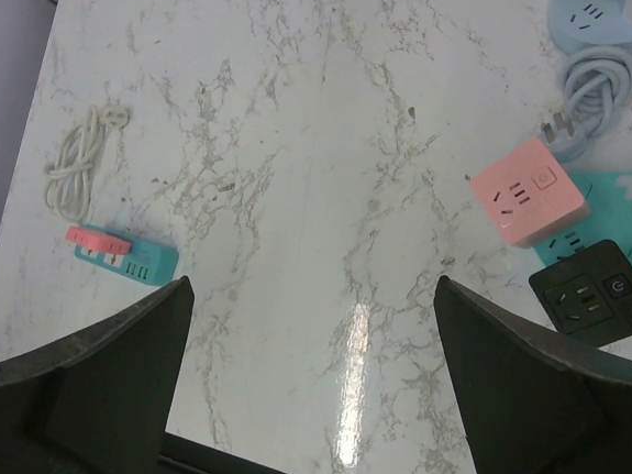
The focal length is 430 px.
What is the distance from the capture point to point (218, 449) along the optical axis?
0.473 m

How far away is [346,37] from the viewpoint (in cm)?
50.5

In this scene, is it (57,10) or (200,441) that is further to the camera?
(57,10)

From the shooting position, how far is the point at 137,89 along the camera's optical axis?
0.647 m

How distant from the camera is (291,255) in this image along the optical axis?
480mm

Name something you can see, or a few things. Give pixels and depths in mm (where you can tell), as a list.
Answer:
- black cube socket (597,291): 273 mm
- pink plug (122,251): 531 mm
- coiled grey cable (597,88)
- white cable coil (78,163)
- pink cube socket (527,194): 306 mm

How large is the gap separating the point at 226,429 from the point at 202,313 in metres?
0.132

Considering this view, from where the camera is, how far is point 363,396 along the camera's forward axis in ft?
1.369

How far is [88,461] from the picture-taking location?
0.277ft

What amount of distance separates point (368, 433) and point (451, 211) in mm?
226

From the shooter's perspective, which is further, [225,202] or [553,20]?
[225,202]

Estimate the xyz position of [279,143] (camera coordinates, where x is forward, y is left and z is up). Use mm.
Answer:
(516, 43, 112)

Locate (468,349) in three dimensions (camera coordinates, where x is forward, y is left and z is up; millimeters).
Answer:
(117, -42, -31)

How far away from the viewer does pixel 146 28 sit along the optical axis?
2.194 ft

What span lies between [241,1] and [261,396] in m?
0.517

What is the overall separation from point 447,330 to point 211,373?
0.414 metres

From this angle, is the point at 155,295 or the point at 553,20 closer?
the point at 155,295

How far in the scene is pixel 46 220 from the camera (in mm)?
680
